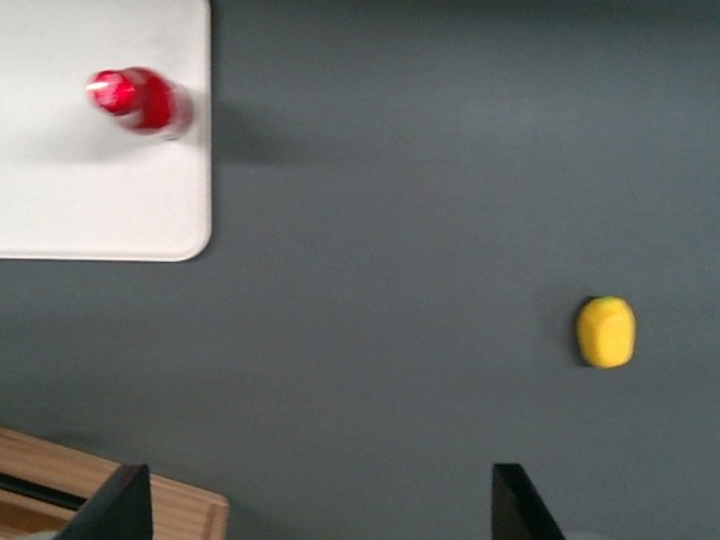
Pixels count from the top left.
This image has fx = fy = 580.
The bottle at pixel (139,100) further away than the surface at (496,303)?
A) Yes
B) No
B
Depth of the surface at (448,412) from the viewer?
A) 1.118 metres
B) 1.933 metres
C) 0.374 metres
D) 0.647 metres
D
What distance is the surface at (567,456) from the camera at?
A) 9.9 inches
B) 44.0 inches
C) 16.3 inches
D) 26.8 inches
D
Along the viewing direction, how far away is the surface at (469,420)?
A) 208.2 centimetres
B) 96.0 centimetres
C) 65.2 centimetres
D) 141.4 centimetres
C
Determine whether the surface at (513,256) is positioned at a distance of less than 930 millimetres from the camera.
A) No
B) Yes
B
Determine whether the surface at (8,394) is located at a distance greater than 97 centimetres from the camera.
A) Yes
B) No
B
